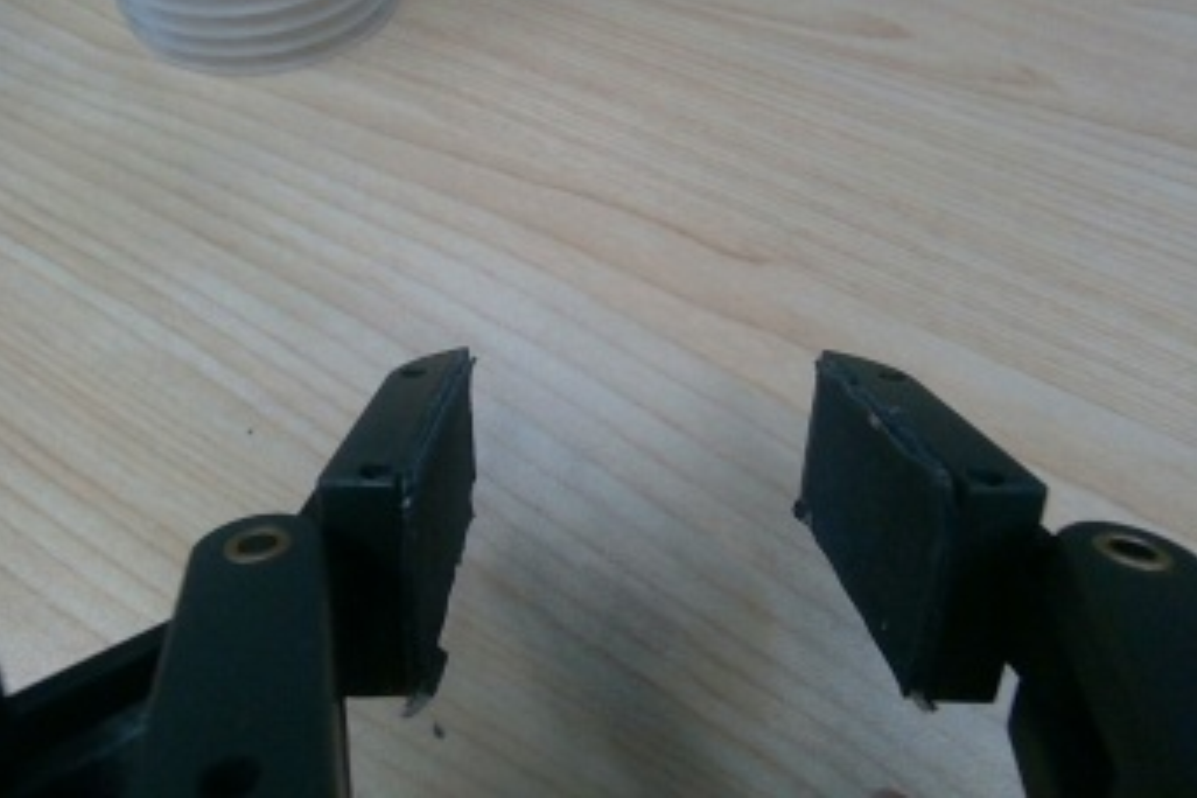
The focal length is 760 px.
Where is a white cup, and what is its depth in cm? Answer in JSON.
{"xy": [229, 15], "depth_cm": 16.8}
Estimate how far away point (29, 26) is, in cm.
18.9
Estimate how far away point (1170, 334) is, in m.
0.147
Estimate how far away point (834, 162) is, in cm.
17.0
